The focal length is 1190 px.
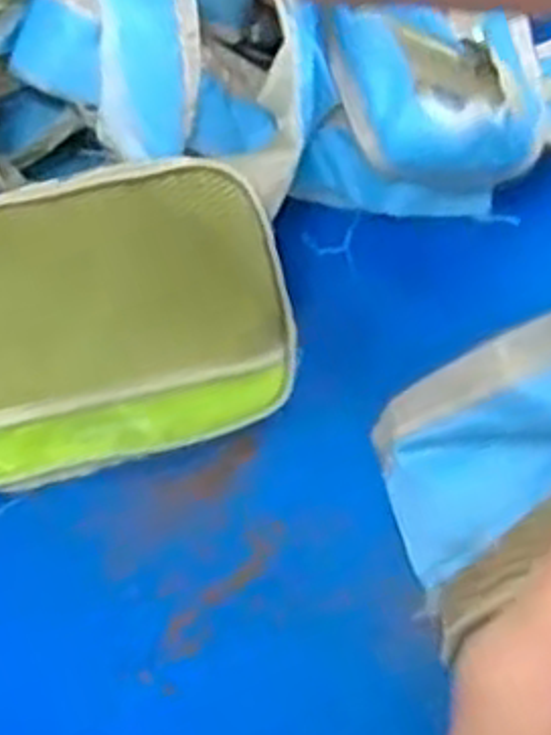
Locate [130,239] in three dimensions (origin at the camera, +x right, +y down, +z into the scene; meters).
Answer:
(-0.070, -0.061, 0.593)

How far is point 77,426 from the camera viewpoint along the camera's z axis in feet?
1.908

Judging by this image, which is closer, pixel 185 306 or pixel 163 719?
pixel 163 719

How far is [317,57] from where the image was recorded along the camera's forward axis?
659 mm

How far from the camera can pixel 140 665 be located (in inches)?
21.29

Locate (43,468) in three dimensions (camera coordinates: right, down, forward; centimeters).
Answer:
(-11.3, 5.0, 58.4)

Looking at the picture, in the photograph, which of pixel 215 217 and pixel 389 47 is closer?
pixel 215 217

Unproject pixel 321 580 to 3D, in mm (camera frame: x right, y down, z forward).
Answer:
(21, 99, 547)

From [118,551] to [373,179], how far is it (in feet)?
0.831

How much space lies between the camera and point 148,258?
59.3 cm

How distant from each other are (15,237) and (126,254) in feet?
0.176

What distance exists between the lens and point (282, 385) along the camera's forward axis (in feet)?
1.957

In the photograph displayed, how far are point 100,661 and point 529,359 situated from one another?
0.330 metres

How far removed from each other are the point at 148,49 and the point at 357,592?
0.963 ft

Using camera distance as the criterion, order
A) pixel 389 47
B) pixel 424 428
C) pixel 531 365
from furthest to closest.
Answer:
pixel 389 47
pixel 424 428
pixel 531 365

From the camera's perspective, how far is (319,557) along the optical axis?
21.89 inches

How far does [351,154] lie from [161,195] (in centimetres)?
13.3

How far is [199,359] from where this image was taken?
1.919ft

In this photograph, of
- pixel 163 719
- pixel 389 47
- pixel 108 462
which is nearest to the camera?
pixel 163 719

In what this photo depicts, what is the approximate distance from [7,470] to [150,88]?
0.207 metres

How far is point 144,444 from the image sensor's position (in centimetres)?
58.4

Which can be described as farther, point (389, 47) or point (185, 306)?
point (389, 47)

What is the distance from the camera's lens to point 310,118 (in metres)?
0.669
